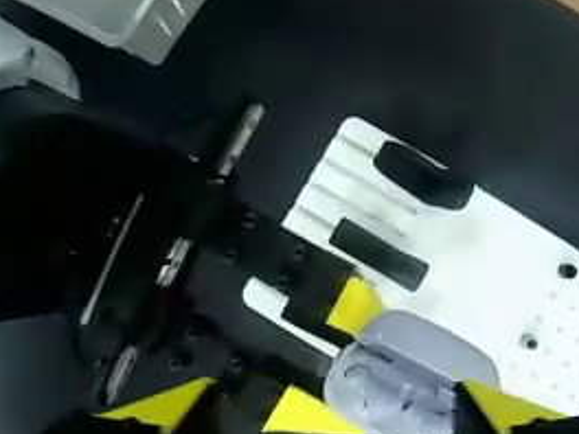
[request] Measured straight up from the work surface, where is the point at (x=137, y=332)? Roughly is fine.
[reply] It's 18 cm up.
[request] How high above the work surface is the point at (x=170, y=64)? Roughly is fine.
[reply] It's 0 cm up.
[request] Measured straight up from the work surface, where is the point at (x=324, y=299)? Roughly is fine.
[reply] Its height is 18 cm.
